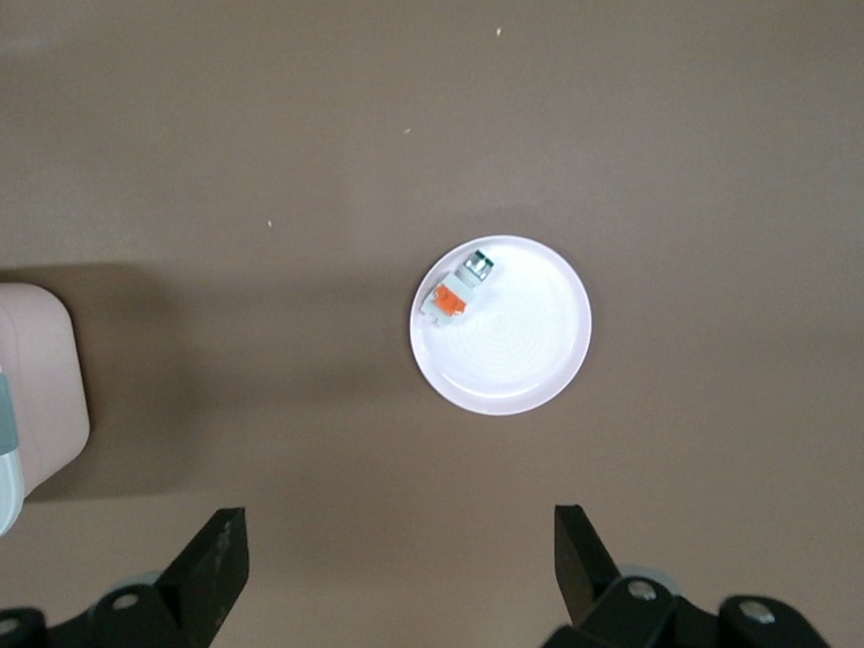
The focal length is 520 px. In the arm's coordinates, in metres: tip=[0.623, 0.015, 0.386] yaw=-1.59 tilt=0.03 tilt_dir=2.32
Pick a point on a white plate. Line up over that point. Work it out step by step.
White plate: pixel (508, 354)
Spot straight below the gripper: (430, 331)
Offset right in the image ≈ 0.082 m
Offset up in the image ≈ -0.025 m
Image right, in the arm's axes = (cos(yaw), sin(yaw)) = (cos(-1.59), sin(-1.59)) = (-0.019, -1.000)
Image up, in the arm's axes = (-sin(yaw), cos(yaw)) = (1.000, -0.019)
Move = offset right · image right + offset up · image up = 0.082 · (-0.019, -1.000) + (-0.025) · (1.000, -0.019) = (-0.027, -0.082) m
New position = tip + move = (0.623, 0.015) + (-0.027, -0.082) = (0.596, -0.067) m
Length of the move = √((-0.027)² + (-0.082)²) = 0.086 m
Lined up already (within 0.02 m)? 0.086 ≥ 0.02, so no
